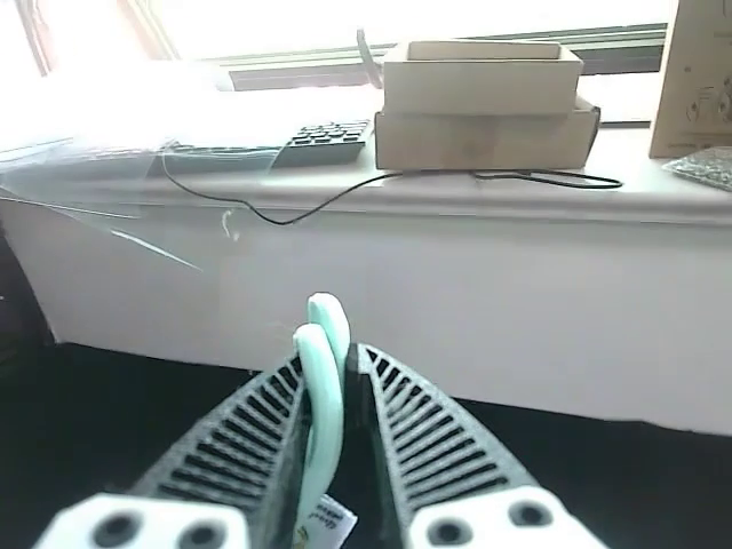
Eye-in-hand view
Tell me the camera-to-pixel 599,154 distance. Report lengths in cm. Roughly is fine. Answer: 45 cm
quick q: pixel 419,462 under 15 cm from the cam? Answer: yes
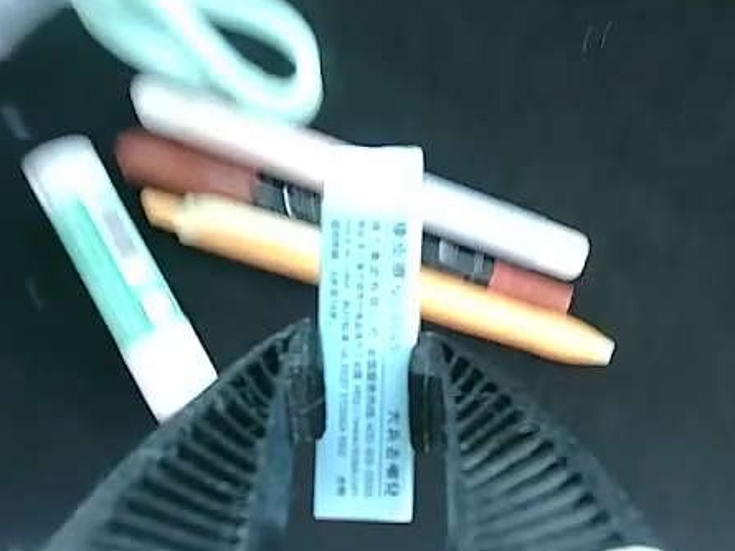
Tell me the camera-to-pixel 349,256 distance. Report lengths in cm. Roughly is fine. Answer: 13 cm
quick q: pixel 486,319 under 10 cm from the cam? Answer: no
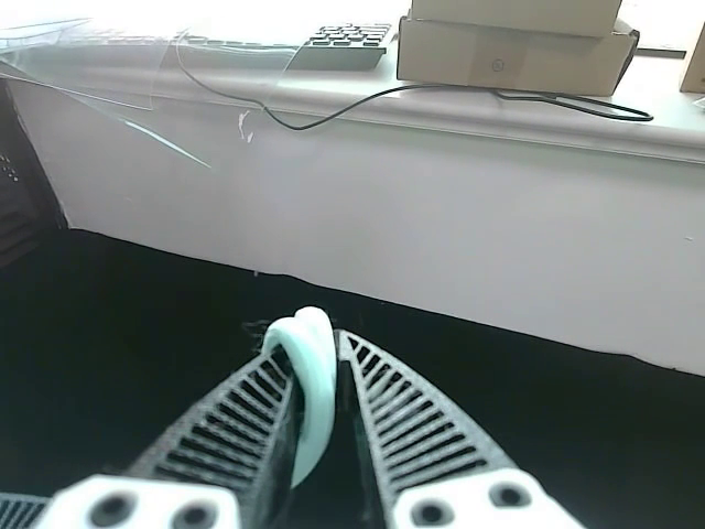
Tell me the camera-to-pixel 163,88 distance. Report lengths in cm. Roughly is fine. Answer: 50 cm
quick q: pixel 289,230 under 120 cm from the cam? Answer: yes
